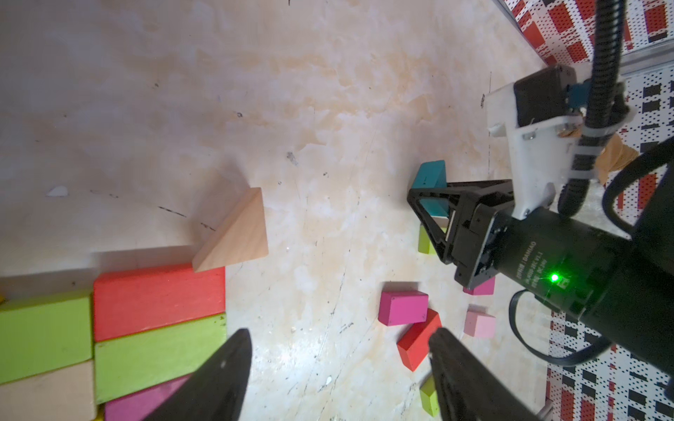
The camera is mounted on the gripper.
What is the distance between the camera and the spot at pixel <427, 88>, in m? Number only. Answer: 0.277
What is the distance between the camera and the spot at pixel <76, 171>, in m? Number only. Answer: 0.122
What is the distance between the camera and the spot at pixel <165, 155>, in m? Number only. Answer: 0.142
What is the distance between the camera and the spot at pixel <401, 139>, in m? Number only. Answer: 0.255
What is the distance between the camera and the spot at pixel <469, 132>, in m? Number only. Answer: 0.331
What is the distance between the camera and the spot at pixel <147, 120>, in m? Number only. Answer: 0.137
